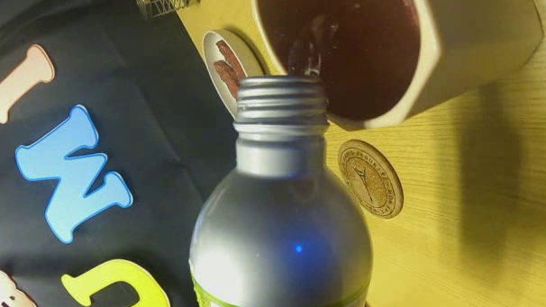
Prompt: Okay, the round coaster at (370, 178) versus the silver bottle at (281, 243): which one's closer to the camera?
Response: The silver bottle, by the look of it.

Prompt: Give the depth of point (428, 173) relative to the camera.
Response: Somewhere near 232 mm.

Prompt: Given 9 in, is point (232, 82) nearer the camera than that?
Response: No

